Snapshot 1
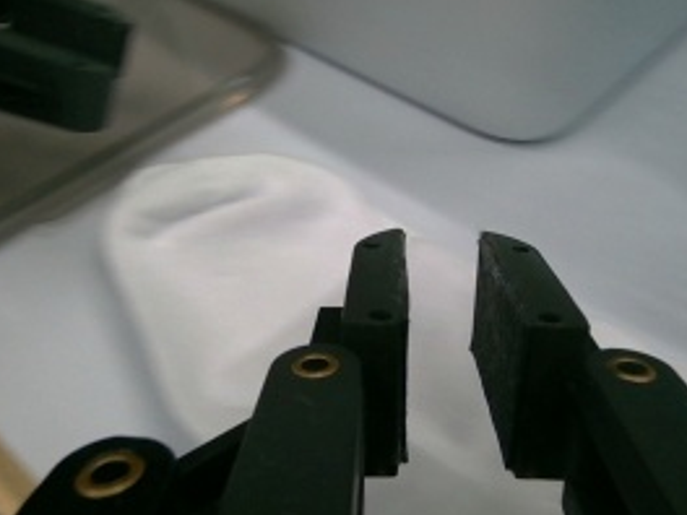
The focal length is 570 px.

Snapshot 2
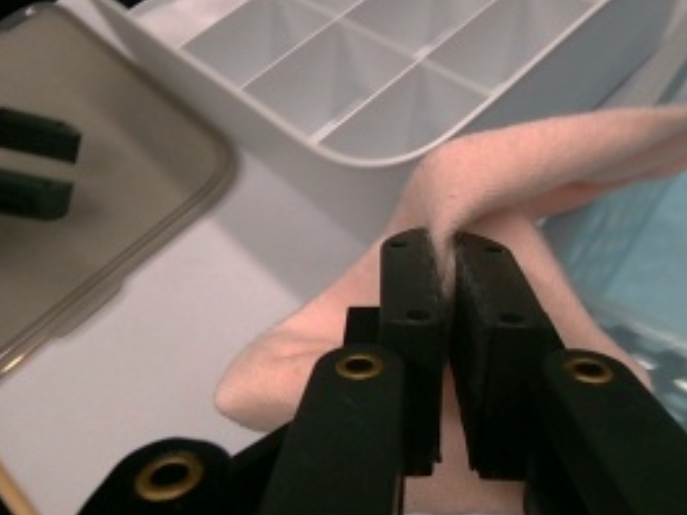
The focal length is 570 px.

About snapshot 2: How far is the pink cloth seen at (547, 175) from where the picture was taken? 0.107 m
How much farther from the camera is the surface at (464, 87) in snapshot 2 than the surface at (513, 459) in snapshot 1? 0.180 m
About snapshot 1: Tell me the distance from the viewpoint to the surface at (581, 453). 0.068 m
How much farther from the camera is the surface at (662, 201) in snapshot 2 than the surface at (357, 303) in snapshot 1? 0.176 m
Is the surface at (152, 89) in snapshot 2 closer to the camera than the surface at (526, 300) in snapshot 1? no
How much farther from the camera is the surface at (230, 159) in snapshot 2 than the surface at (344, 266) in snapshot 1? 0.147 m
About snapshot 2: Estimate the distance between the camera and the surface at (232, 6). 0.355 m
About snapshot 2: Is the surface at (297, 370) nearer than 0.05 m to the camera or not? no
